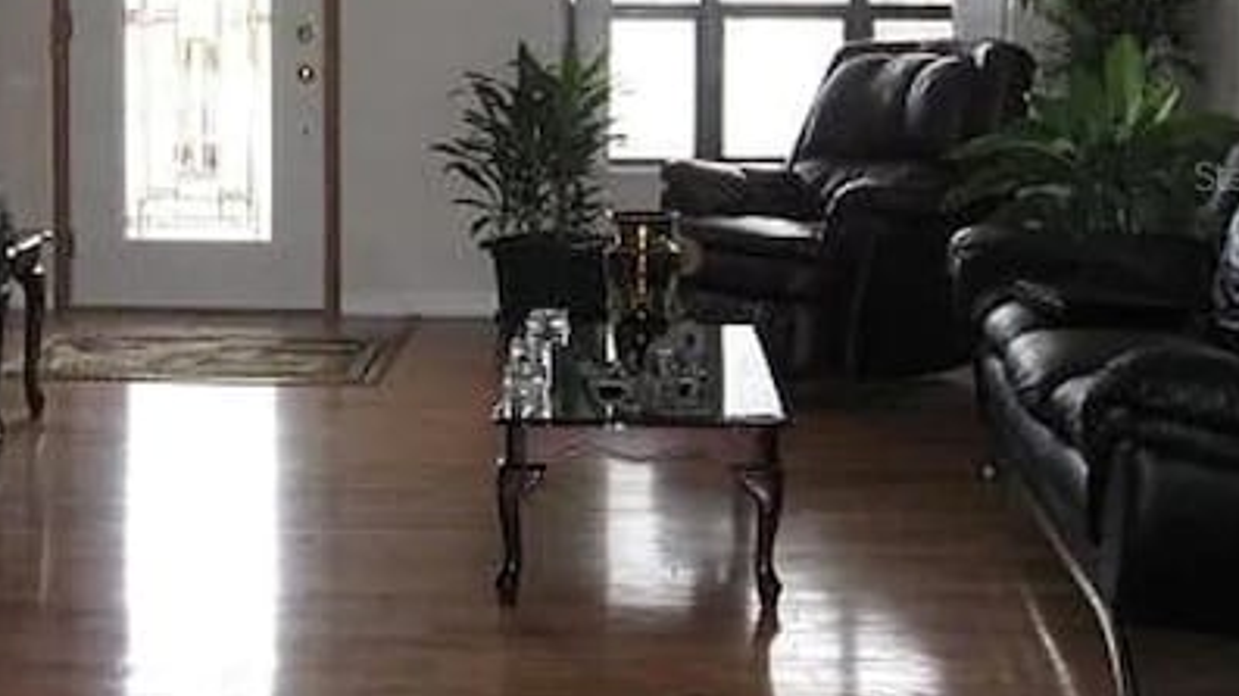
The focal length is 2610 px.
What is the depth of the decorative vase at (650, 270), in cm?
571.5
